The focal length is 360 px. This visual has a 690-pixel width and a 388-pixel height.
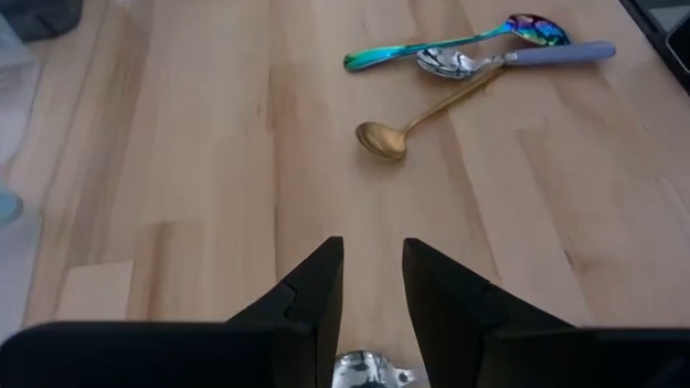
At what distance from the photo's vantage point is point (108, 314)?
0.21 metres

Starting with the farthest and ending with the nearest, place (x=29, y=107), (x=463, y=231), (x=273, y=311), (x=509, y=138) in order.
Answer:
(x=29, y=107), (x=509, y=138), (x=463, y=231), (x=273, y=311)

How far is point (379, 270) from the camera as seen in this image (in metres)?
0.22

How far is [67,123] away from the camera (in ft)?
0.93

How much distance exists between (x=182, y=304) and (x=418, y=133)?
0.657 ft

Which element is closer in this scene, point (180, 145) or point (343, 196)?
point (343, 196)

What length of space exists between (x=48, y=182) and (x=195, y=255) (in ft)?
0.43

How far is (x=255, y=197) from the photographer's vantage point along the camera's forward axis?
0.817 feet

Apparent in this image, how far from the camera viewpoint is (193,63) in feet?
1.02

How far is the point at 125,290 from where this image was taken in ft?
0.72

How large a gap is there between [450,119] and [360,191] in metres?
0.10

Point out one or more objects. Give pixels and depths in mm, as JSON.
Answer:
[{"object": "teal handle", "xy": [375, 56], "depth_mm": 300}, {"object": "lilac handle", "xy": [559, 52], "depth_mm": 294}]

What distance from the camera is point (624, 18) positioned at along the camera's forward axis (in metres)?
0.33

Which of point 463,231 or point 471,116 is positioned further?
point 471,116

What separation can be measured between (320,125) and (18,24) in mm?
287

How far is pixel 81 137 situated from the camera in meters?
0.28

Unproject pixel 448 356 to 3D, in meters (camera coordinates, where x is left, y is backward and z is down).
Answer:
(-0.021, -0.072, 0.033)

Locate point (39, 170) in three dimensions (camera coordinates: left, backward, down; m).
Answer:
(0.226, -0.262, -0.017)
